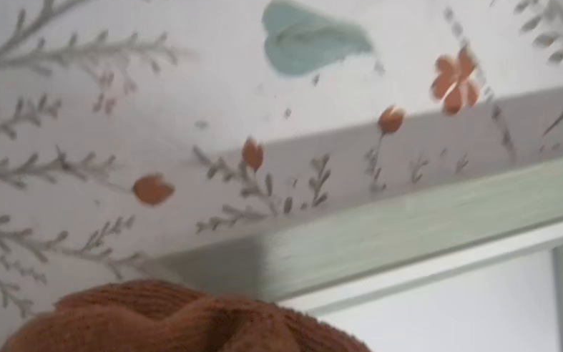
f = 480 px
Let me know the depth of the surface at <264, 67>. I'd say 0.121 metres.
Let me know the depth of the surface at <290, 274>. I'd say 0.118 metres.
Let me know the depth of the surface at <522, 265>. I'd say 0.136 metres.
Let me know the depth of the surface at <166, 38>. I'd say 0.115 metres.
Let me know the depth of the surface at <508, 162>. I'd say 0.137 metres.
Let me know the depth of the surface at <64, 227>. I'd say 0.106 metres.
